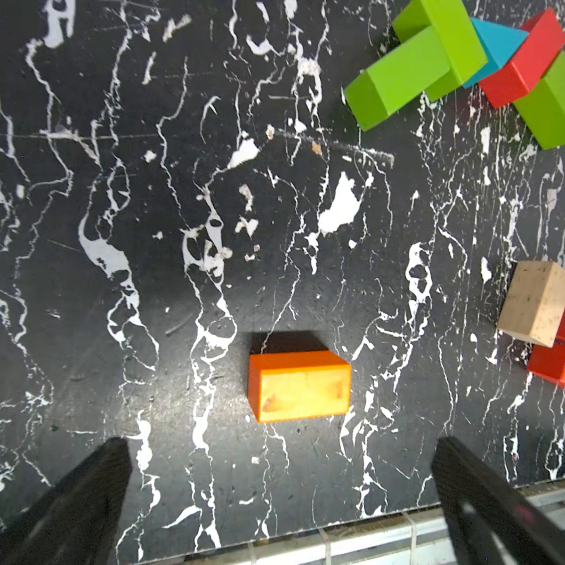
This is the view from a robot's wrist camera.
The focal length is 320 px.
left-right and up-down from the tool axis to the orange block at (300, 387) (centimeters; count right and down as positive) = (1, 5)
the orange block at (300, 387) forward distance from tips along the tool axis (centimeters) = 7
